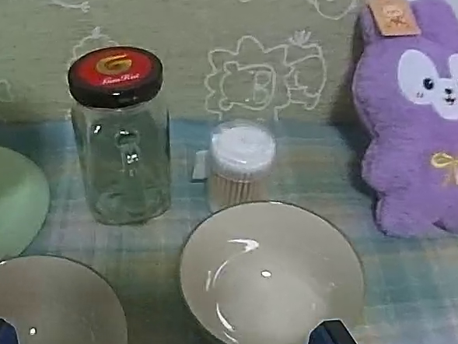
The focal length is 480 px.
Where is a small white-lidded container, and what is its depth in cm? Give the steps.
Position in the image: (240, 151)
Edges: (208, 166), (272, 166)
Size in the image = 272 - 208 = 64 px
Real size ≈ 5.2 cm
Depth = focal length · real size / size in the image = 480 · 5.2 / 64 = 39.0 cm
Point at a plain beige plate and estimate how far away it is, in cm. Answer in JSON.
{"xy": [68, 316], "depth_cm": 31.7}
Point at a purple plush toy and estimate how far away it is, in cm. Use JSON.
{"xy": [417, 84], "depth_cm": 36.3}
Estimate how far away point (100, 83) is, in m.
0.336
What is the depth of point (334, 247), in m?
0.323
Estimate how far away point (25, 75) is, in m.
0.473
